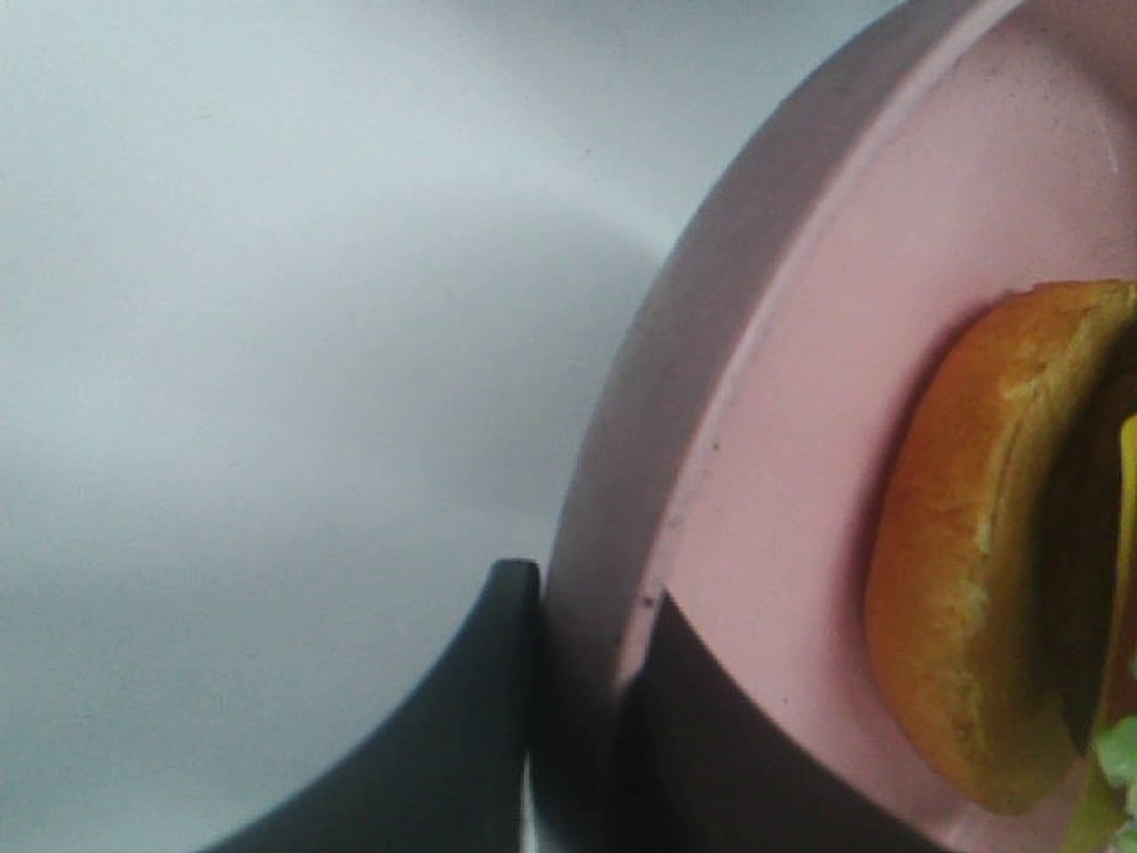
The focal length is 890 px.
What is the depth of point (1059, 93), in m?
0.147
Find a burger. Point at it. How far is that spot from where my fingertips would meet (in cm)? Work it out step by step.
Where the fingertips would meet: pixel (571, 624), depth ~ 12.0 cm
Burger: pixel (986, 589), depth ~ 14.9 cm
Ahead = object depth - fingertip depth = 14.9 - 12.0 = 2.9 cm
Right of the fingertips ~ 6.9 cm
Down from the fingertips ~ 0.1 cm
Total distance = sqrt(ahead**2 + right**2 + down**2) = sqrt(2.9**2 + 6.9**2 + 0.1**2) = 7.5 cm
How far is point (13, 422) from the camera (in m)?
0.186
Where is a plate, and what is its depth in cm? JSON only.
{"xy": [800, 446], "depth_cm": 14.6}
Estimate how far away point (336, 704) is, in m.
0.252
